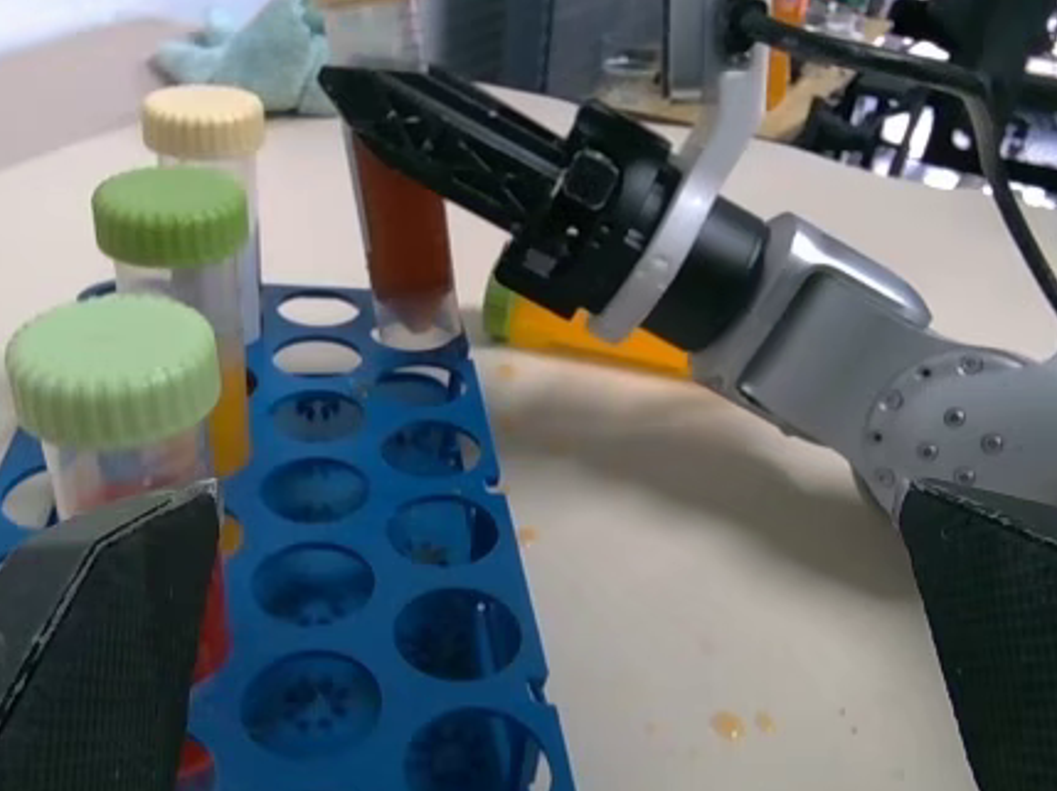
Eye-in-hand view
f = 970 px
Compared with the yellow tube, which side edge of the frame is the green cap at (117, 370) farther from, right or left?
right

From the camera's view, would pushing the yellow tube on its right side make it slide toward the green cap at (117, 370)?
yes

